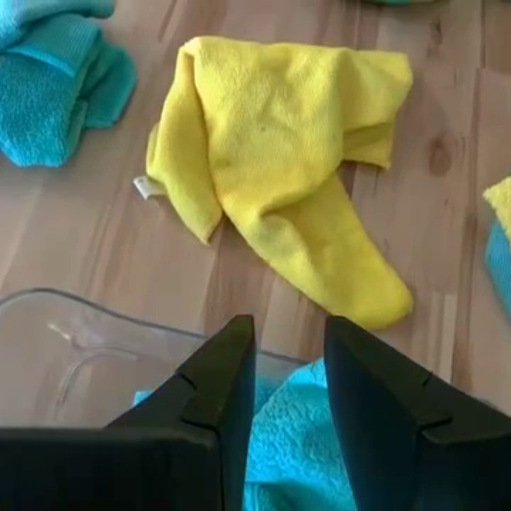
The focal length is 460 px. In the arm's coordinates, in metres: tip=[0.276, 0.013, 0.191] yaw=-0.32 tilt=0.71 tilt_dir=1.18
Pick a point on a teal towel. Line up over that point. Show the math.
Teal towel: pixel (284, 425)
Going straight down, the gripper lands at: (252, 398)
Error right in the picture ~ 0.013 m
Error up in the picture ~ -0.018 m
Picture right, in the arm's axes = (cos(yaw), sin(yaw)) = (cos(-0.32), sin(-0.32)) = (0.949, -0.315)
Picture up, in the arm's axes = (-sin(yaw), cos(yaw)) = (0.315, 0.949)
Move = error right * picture right + error up * picture up = 0.013 * (0.949, -0.315) + (-0.018) * (0.315, 0.949) = (0.007, -0.021) m
New position = tip + move = (0.276, 0.013) + (0.007, -0.021) = (0.283, -0.008) m
Distance to move = sqrt(0.007**2 + (-0.021)**2) = 0.022 m
Already lined up (within 0.02 m)? 0.022 >= 0.02, so no
